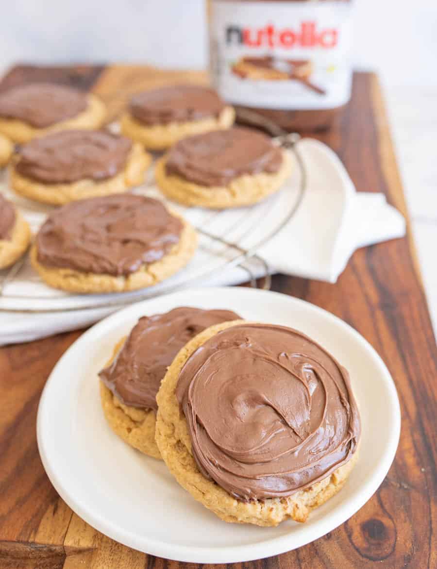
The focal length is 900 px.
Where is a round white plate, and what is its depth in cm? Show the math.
Pixel: (148, 481)
Edges: (42, 461), (398, 410)
Apparent span = √((398 - 42)² + (461 - 410)²) = 360 px
True span ≈ 16.0 cm
Distance = focal length · true span / apparent span = 900 · 16.0 / 360 = 40.0 cm
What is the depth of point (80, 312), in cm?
49.5
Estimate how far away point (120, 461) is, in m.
0.405
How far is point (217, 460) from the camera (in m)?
0.366
